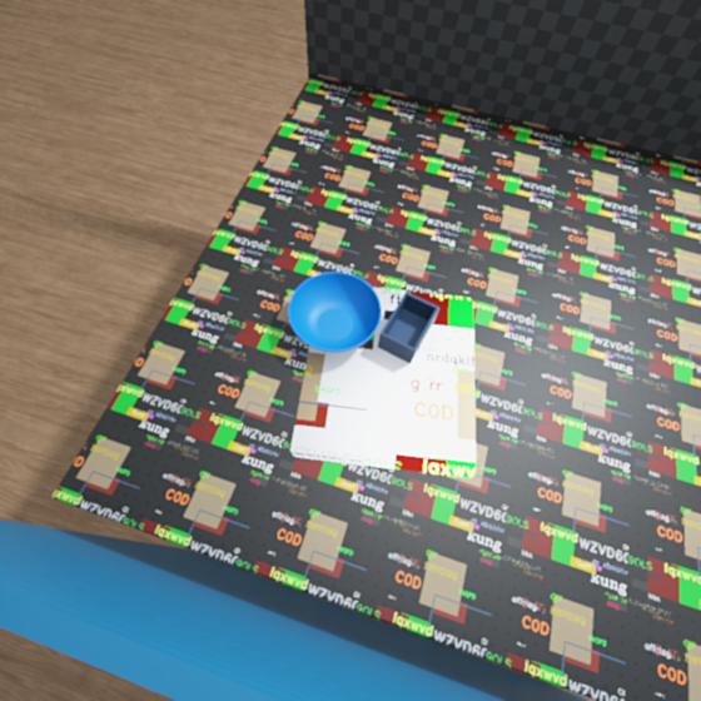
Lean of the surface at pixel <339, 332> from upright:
89°
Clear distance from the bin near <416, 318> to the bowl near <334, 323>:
0.8 centimeters
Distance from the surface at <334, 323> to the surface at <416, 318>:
15.9 centimeters
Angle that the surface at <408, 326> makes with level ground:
0°
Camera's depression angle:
63°
